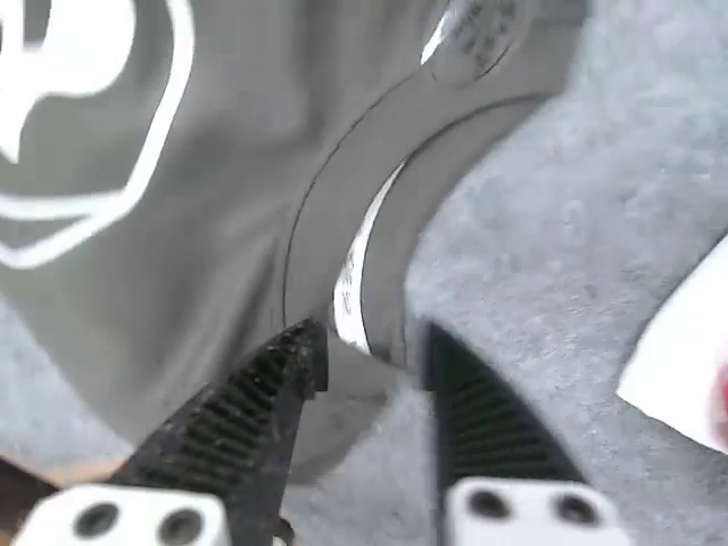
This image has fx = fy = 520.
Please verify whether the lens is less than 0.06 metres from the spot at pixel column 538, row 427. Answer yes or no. No.
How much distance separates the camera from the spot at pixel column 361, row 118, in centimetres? 16.4 centimetres.
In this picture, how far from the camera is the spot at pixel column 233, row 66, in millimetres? 158 millimetres.
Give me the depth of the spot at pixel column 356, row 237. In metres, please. 0.181 metres.
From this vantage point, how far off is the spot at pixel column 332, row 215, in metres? 0.178 metres.
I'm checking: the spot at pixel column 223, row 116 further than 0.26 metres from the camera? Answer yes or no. No.
